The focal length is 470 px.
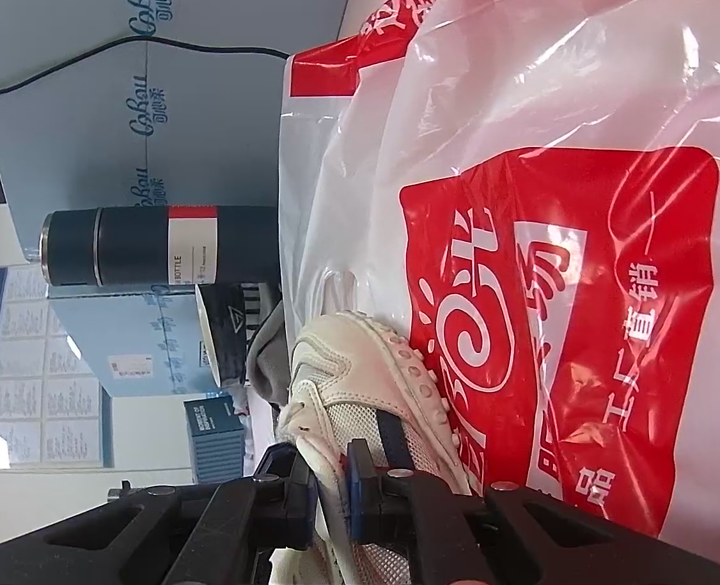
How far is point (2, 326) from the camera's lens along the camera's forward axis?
6.857 feet

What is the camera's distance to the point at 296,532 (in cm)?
9.1

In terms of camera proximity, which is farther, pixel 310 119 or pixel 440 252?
pixel 310 119

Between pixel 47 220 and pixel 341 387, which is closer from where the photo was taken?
pixel 341 387

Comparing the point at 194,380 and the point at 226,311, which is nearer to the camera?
the point at 226,311

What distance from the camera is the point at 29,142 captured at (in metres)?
0.312

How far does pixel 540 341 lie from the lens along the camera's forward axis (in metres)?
0.126

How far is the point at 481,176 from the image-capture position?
160mm

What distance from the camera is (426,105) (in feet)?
0.582

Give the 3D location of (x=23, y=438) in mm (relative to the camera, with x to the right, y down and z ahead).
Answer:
(-1671, 691, 1864)

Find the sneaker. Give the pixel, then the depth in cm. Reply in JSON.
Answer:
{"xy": [343, 362], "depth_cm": 18.7}

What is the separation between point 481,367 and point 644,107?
0.110 meters

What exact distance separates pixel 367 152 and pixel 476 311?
0.107 meters

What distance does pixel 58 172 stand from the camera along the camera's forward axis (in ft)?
1.131

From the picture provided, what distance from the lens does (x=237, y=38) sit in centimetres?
30.8

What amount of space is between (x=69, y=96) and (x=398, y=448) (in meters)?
0.344

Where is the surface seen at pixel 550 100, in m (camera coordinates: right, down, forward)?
(0.056, -0.058, 0.126)

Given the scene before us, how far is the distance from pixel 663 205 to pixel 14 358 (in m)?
2.735
